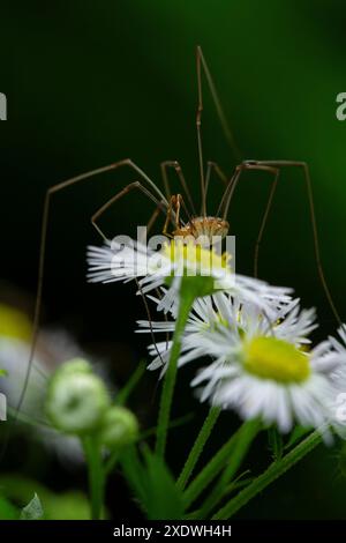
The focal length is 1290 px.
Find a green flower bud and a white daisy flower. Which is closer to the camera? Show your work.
Green flower bud: at (76, 399), depth: about 9.7 cm
White daisy flower: at (175, 270), depth: about 11.9 cm
Depths: 9.7 < 11.9
Answer: green flower bud
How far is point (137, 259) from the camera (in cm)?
12.3
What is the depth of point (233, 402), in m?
0.101
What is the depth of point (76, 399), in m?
0.097
